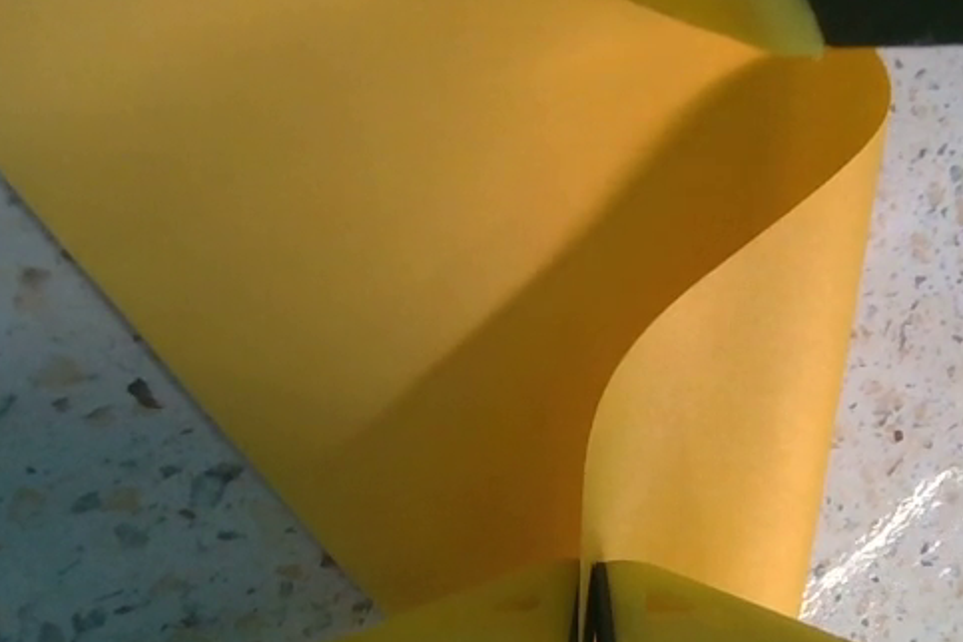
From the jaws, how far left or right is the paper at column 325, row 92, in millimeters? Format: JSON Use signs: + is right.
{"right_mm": -30}
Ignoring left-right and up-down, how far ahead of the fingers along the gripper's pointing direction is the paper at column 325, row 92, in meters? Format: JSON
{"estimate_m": 0.018}
